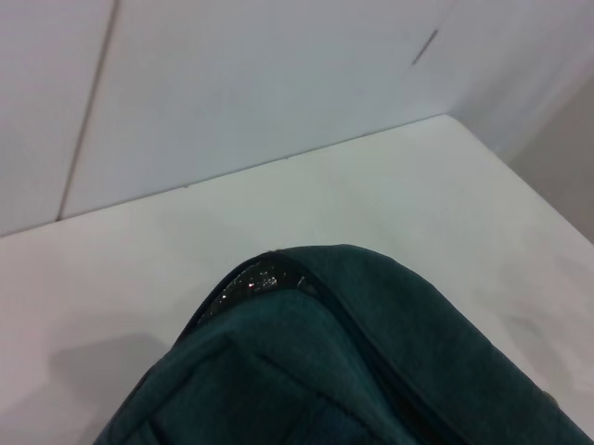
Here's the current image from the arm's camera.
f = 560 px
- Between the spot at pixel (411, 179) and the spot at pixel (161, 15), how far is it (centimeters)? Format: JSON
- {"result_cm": 41.4}
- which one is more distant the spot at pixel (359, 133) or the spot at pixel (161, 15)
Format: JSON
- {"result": "spot at pixel (359, 133)"}
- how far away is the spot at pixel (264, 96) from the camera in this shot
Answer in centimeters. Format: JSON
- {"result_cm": 45.4}
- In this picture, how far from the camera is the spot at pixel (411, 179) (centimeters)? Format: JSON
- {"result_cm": 66.4}
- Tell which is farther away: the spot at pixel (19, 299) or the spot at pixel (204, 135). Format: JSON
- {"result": "spot at pixel (204, 135)"}
